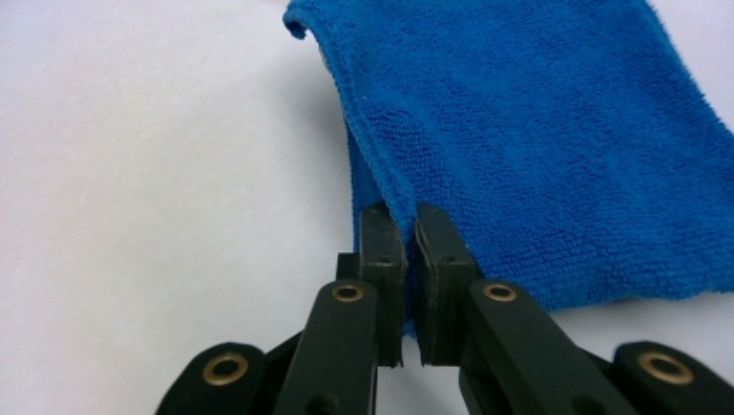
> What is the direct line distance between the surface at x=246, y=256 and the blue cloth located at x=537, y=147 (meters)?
0.126 m
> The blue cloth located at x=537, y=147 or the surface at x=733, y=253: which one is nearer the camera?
the surface at x=733, y=253
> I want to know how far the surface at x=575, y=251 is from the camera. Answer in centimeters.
11.8 cm
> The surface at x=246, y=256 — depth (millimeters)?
143 mm
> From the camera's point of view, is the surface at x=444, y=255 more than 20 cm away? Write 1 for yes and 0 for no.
0
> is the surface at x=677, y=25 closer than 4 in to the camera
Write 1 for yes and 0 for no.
0
